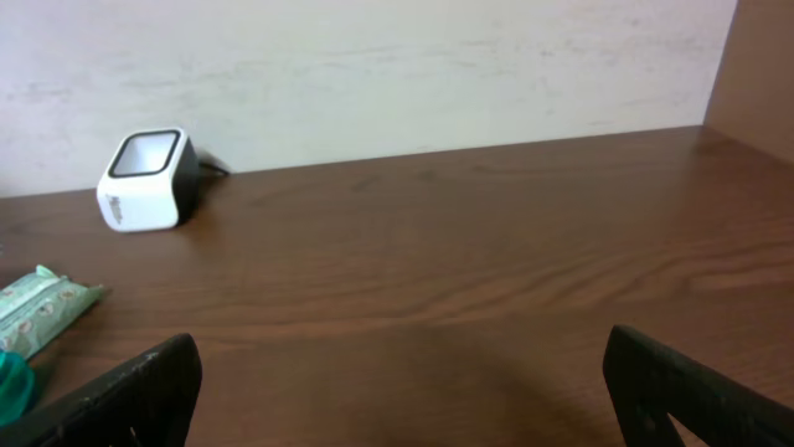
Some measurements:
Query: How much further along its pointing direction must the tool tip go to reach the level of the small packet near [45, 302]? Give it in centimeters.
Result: Approximately 20.4 centimeters.
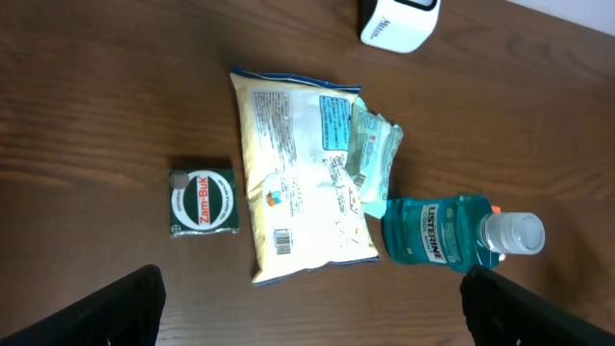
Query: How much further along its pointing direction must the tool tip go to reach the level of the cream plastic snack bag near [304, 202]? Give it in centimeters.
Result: Approximately 19.3 centimeters.
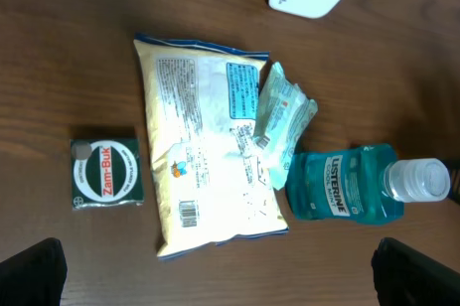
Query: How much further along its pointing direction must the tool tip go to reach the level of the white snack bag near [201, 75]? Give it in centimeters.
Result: Approximately 22.2 centimeters.
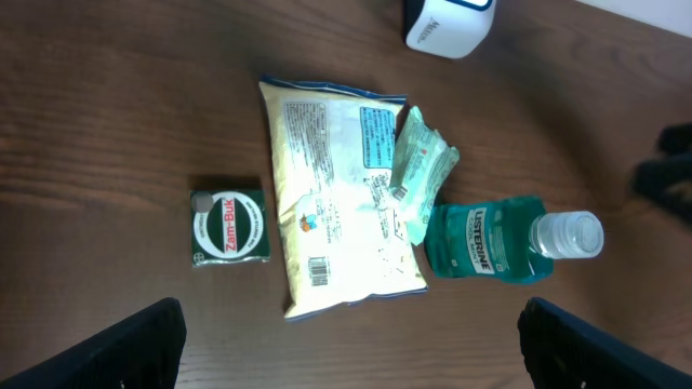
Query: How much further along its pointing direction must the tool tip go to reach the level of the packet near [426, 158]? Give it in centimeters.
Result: Approximately 26.9 centimeters.
